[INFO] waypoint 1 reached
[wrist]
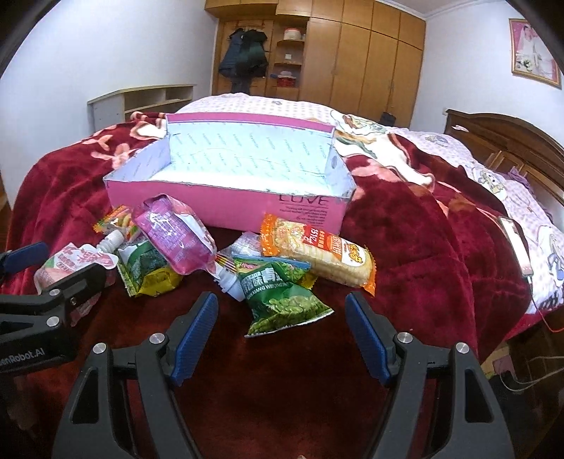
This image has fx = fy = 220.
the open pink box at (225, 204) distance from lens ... 0.19 meters
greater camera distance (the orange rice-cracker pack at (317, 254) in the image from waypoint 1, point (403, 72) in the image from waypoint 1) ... point (403, 72) in the image from waypoint 1
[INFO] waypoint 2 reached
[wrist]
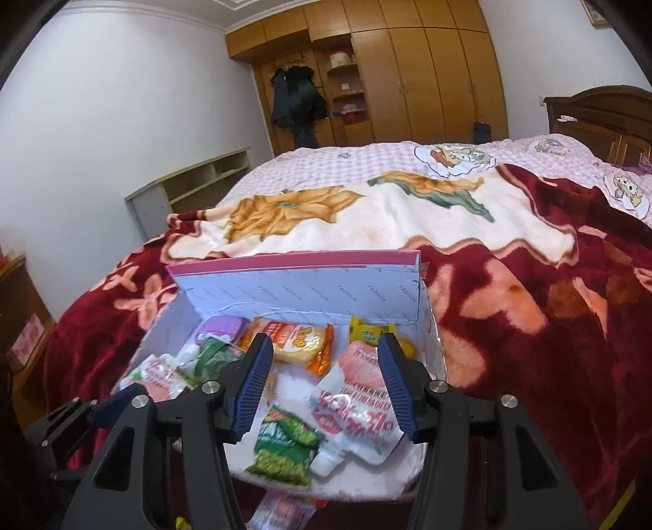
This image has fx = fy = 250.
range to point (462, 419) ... 0.06 meters
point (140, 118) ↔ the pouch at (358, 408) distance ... 2.09 meters
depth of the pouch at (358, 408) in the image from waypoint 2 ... 0.14 meters
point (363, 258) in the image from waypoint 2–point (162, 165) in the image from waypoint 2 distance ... 1.96 meters
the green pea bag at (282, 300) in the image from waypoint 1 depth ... 0.14 meters
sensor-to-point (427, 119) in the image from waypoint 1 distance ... 1.93 meters
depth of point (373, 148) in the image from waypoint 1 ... 0.63 meters
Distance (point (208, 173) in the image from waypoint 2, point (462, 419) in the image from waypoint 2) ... 1.93 meters
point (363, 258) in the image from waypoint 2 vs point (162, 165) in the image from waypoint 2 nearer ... point (363, 258) in the image from waypoint 2
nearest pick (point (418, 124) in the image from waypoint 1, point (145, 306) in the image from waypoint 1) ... point (145, 306) in the image from waypoint 1
